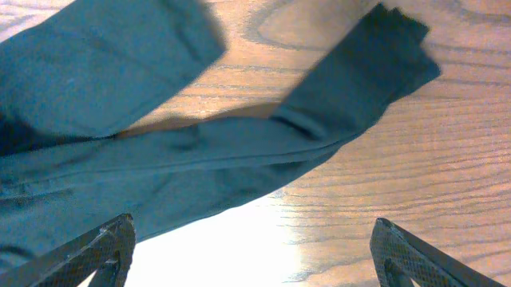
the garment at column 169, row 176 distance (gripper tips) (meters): 0.185
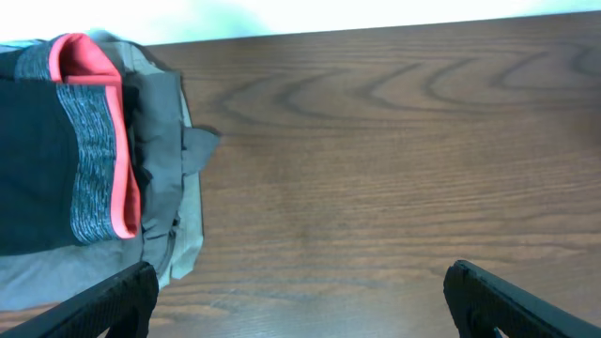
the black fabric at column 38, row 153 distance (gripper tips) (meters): 0.300
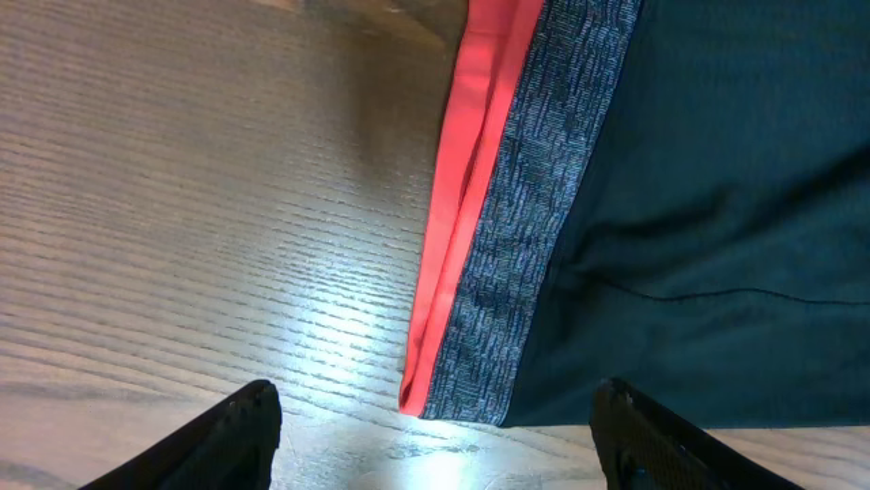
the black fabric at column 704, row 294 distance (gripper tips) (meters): 0.179
